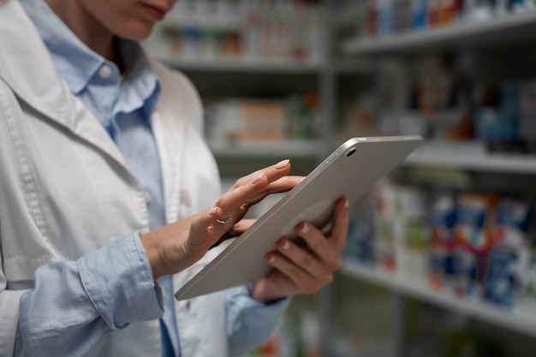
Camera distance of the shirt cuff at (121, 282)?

86 centimetres.

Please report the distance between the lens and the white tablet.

87 centimetres.

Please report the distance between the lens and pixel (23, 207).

88 centimetres.

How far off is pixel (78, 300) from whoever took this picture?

86 centimetres.

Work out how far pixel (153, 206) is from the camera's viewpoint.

97 centimetres.

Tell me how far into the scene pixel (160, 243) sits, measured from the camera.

86 centimetres.

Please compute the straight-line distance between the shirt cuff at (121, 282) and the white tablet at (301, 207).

20 centimetres.

